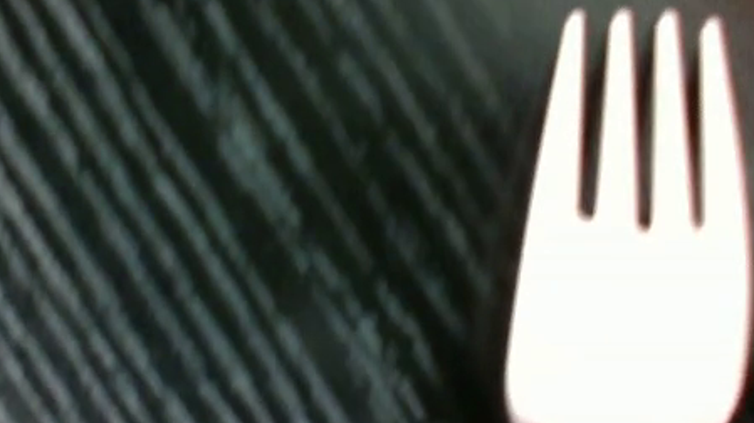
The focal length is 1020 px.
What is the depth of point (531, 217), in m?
0.122
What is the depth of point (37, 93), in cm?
12.6
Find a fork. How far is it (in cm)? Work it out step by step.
Position in the image: (632, 351)
Edges: (514, 296), (751, 323)
Apparent span = √((751 - 514)² + (323 - 296)²) = 239 px
True span ≈ 2.7 cm
Depth = focal length · true span / apparent span = 1020 · 2.7 / 239 = 11.5 cm
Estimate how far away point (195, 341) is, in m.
0.128
